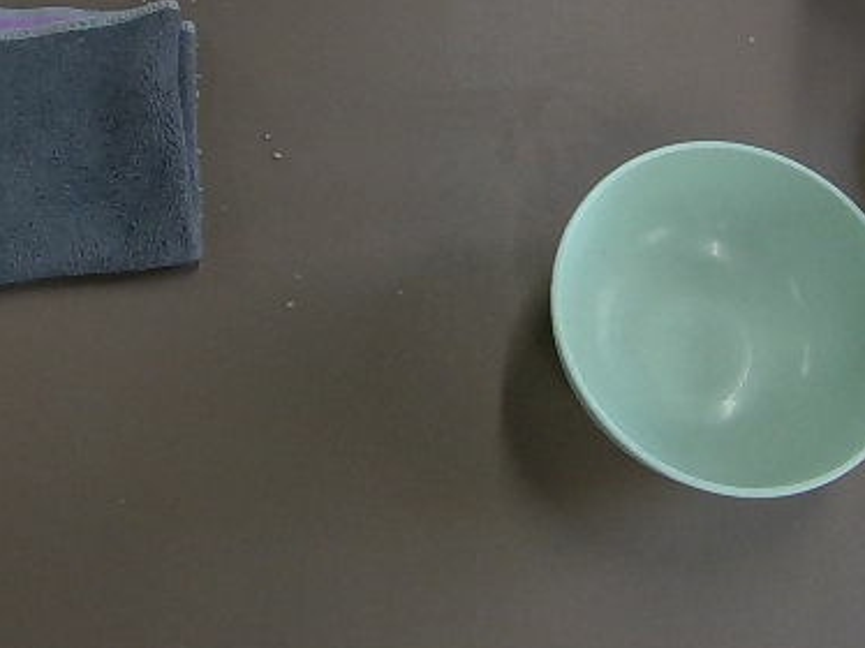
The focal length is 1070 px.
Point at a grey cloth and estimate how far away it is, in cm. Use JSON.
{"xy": [49, 135], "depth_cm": 46.0}
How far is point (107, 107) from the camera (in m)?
0.464
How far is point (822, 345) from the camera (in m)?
0.420
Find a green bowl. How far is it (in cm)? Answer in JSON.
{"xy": [732, 320], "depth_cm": 43.9}
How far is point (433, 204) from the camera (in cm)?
46.6
